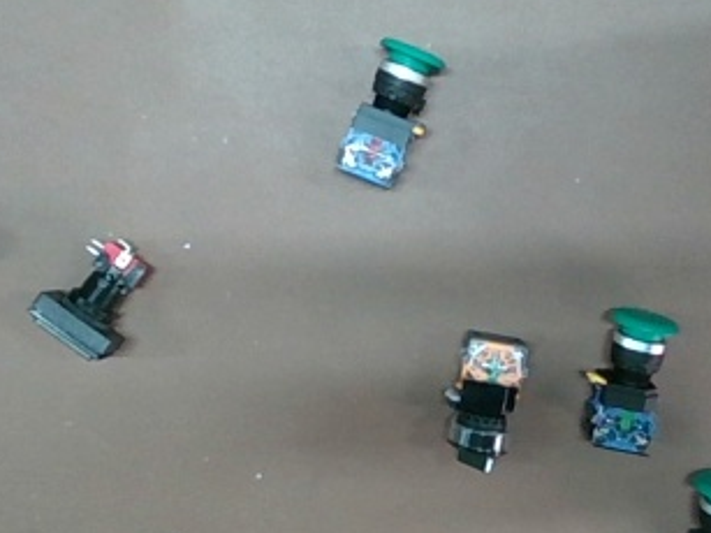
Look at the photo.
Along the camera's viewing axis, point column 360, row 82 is 51 cm out.
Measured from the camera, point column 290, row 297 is 53 cm away.
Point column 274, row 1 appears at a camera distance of 51 cm.
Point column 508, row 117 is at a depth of 51 cm.
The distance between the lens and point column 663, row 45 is 50 cm.
